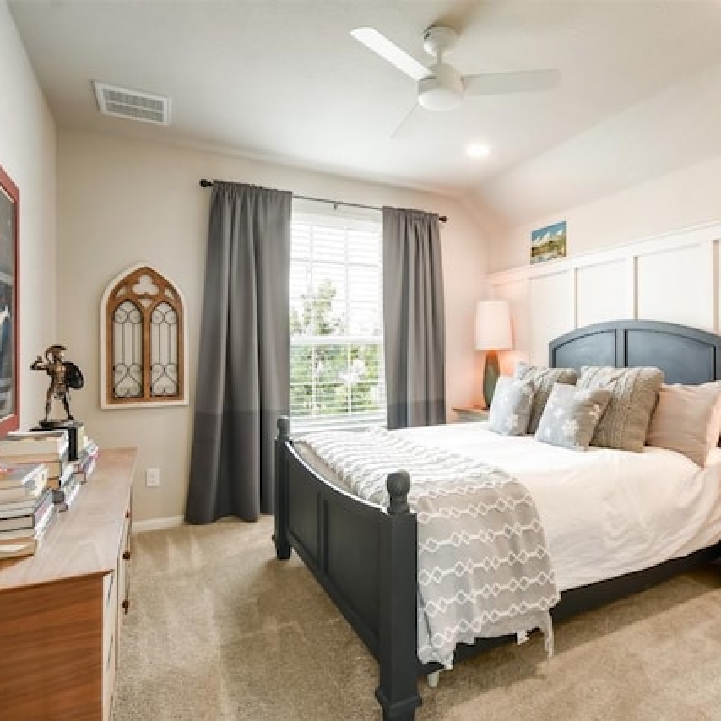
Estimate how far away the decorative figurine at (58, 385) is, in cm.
209.6
